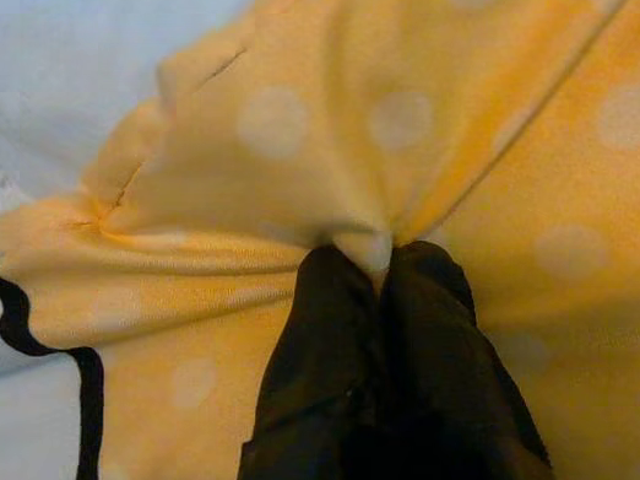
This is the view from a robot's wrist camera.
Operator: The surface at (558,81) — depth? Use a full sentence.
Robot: Judging by eye, the surface at (558,81) is 0.077 meters from the camera.
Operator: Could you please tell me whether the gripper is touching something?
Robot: Yes, it is.
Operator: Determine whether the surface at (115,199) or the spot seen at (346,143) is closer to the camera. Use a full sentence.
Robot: Depth-wise, of the surface at (115,199) and the spot seen at (346,143), the nearer is the spot seen at (346,143).
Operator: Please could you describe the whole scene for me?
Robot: Two dark gripper fingers are pinching a yellow-orange cloth with pale polka dots, pulling it into folds. The cloth lies on a pale, whitish surface, and a black wavy strip runs along its edge at the lower left.
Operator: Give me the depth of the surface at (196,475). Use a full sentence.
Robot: Looking through the camera, the surface at (196,475) is about 0.096 meters away.
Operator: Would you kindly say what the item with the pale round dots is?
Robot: It is a piece of yellow-orange fabric, possibly a garment or other cloth item.
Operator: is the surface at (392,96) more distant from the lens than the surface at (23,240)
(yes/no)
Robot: No.
